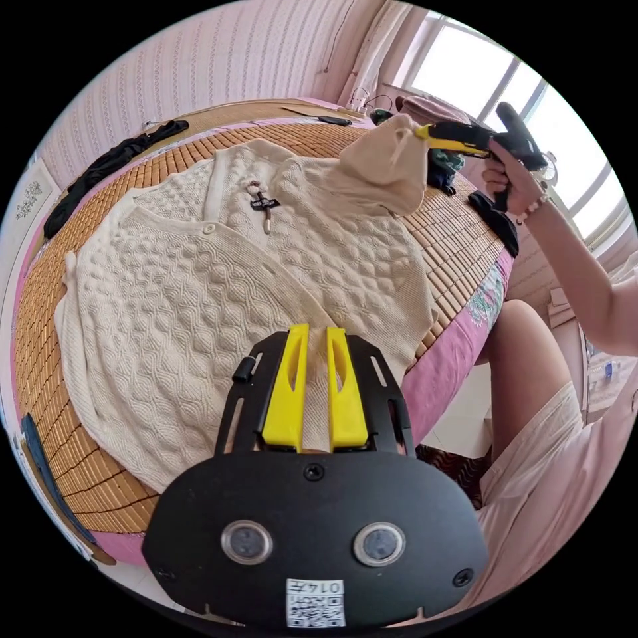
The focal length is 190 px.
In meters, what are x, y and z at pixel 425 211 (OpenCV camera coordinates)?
(0.242, -0.266, 0.349)

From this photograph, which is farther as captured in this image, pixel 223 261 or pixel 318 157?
pixel 318 157

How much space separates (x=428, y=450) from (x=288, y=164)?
0.788m

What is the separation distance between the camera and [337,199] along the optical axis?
0.290 meters

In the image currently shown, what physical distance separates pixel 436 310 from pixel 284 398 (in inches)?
9.47

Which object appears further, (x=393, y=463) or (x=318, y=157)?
(x=318, y=157)

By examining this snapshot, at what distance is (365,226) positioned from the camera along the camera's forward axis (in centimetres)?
26.7

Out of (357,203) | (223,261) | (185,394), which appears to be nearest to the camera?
(185,394)

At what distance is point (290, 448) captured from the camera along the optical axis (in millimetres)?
59

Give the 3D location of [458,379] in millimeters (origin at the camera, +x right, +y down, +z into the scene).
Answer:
(207, 81, 230)

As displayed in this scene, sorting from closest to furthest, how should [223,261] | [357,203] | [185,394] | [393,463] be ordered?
[393,463] → [185,394] → [223,261] → [357,203]

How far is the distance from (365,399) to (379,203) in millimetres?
354

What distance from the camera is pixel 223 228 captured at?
222 mm

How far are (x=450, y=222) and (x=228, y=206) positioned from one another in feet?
1.637

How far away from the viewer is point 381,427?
0.063 m

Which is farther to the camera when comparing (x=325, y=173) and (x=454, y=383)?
(x=325, y=173)

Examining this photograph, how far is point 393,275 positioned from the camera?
23.7 centimetres

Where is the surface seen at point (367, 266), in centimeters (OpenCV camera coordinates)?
(6.1, -7.8, 23.7)

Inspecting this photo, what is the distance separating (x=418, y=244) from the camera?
0.292 metres

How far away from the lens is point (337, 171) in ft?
1.023

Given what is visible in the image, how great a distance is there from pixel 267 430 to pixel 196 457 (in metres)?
0.151

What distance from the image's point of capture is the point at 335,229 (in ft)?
0.848

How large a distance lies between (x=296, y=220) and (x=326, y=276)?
110mm
